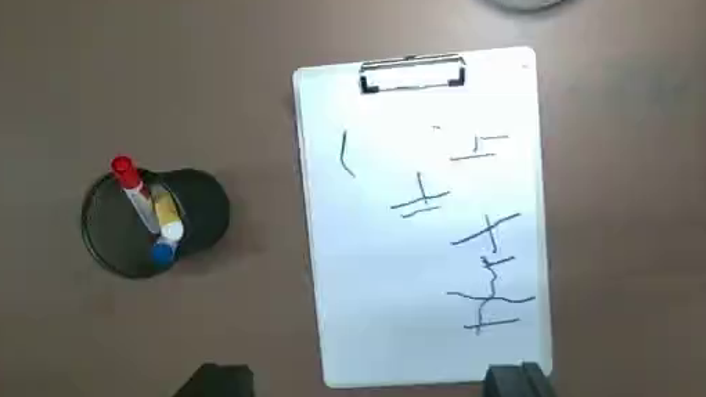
**If this photo were printed and then turned round through a half circle, which side would the pen holder seen at column 118, row 241 be on, right or left?**
Right.

**If the photo were flipped horizontally, which side would the pen holder seen at column 118, row 241 be on, right or left?**
Right.

